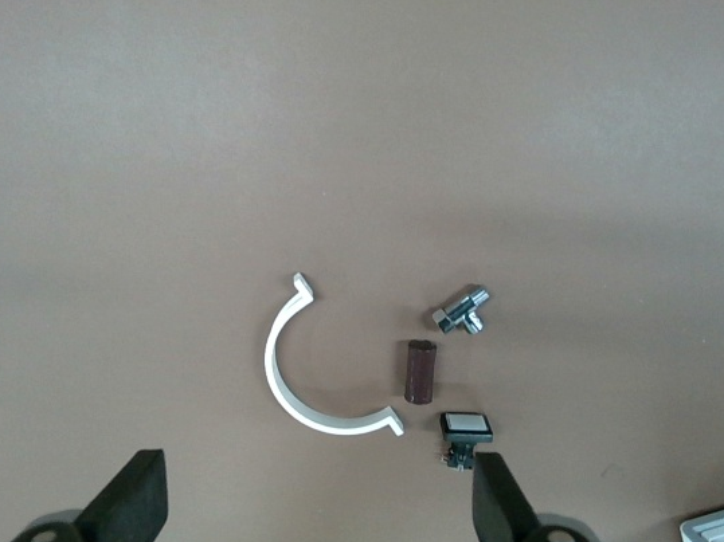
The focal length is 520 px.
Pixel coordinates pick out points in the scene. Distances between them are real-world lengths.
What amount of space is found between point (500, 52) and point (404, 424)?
384 millimetres

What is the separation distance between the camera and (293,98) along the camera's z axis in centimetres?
48.4

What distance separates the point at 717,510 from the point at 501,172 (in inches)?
18.78

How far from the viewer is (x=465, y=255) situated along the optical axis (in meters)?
0.523

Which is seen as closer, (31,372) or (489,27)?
(489,27)

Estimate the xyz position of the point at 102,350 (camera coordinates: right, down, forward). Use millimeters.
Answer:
(-270, 83, 533)

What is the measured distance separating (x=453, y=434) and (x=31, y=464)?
1.522ft

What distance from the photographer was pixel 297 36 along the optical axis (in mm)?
472

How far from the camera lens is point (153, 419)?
0.552 metres

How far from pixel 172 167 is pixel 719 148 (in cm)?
52.5

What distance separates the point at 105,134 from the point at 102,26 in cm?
9.5

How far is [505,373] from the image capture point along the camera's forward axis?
21.80 inches

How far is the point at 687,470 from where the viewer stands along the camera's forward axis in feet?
1.934

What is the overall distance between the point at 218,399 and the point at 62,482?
0.209 meters

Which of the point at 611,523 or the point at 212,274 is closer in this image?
the point at 212,274

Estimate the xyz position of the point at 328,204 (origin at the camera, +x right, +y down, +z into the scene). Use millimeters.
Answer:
(-33, -64, 507)

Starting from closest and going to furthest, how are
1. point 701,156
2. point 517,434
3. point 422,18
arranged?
1. point 422,18
2. point 701,156
3. point 517,434

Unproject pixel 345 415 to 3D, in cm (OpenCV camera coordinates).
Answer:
(-1.8, 15.6, 55.8)

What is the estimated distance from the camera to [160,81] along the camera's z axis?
477 mm

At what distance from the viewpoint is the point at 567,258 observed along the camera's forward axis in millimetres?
527

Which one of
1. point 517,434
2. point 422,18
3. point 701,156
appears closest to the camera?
point 422,18

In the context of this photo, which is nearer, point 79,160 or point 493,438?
point 79,160

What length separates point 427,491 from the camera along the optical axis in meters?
0.583
